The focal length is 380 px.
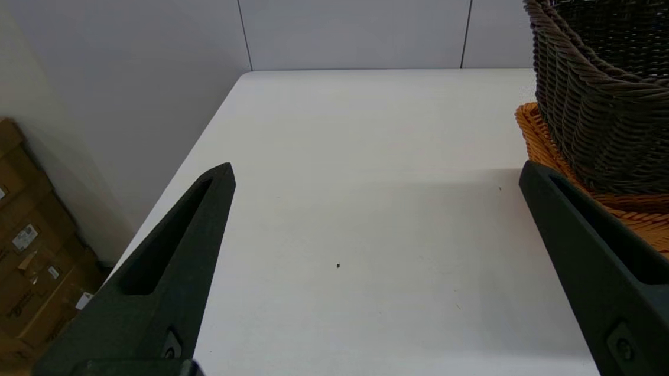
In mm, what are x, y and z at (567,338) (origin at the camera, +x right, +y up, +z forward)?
(187, -121, 294)

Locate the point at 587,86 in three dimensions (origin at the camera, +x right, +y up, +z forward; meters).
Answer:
(0.165, 0.067, 0.239)

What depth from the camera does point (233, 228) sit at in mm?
410

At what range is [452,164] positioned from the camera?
18.91 inches

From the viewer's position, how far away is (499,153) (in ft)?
1.621

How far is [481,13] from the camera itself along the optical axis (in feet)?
2.114

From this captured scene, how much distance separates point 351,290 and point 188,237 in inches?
10.59

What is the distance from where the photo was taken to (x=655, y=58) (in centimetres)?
36.3

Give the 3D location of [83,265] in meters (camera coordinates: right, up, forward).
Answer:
(-0.751, -0.232, 1.175)

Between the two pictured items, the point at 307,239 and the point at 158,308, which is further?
the point at 307,239

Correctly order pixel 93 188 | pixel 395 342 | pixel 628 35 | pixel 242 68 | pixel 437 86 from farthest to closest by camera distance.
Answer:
pixel 93 188, pixel 242 68, pixel 437 86, pixel 628 35, pixel 395 342

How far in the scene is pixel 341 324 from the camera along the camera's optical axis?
1.040ft

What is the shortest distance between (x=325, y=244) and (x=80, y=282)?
110.3 centimetres

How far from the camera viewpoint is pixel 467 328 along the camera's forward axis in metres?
0.307

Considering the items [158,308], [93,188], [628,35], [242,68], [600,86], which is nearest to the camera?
[158,308]

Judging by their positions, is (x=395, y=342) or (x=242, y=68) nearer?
(x=395, y=342)

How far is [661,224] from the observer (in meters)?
0.270

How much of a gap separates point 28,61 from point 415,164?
0.829 meters

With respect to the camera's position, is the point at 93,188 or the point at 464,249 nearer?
the point at 464,249

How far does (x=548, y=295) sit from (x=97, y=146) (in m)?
0.941

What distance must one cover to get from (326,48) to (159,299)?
69.0 centimetres

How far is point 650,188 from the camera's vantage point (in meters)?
0.271

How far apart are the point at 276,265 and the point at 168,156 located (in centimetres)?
63.4
